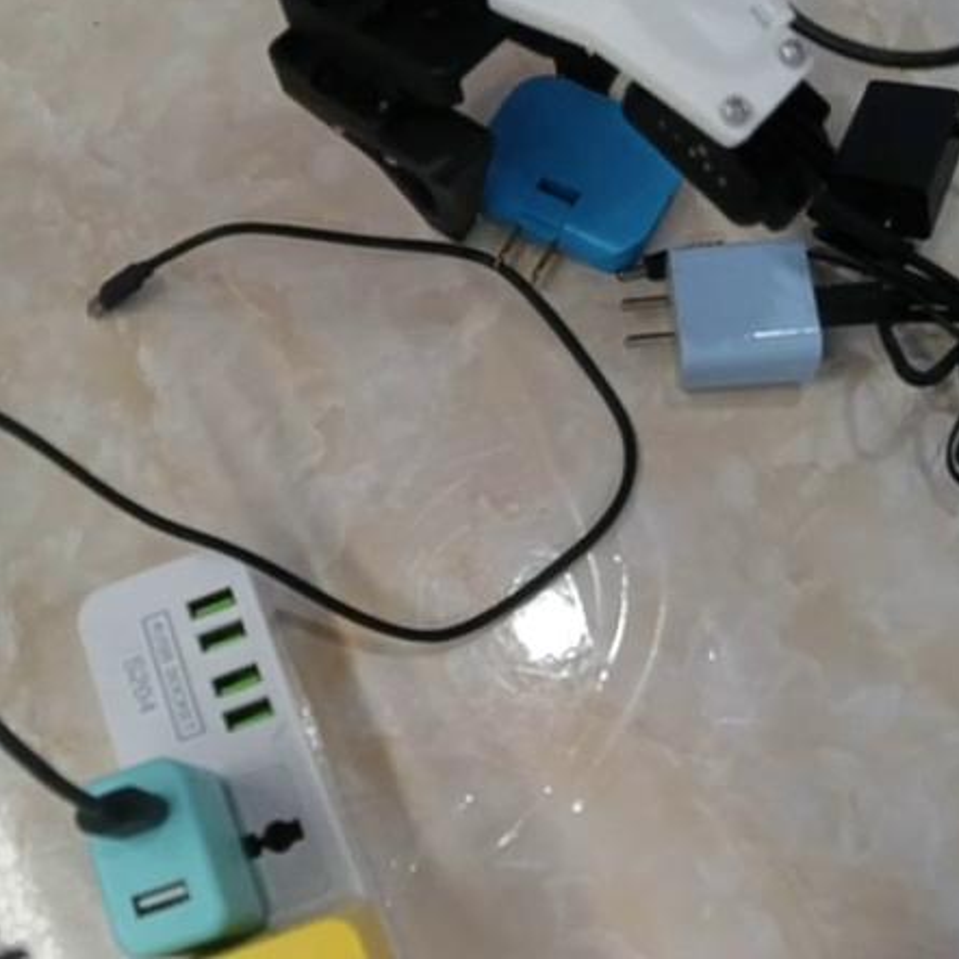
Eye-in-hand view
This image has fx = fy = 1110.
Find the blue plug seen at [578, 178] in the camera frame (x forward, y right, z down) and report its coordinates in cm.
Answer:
[35.4, 2.3, -8.4]
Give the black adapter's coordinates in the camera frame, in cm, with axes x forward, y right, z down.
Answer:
[34.7, 13.0, -9.6]
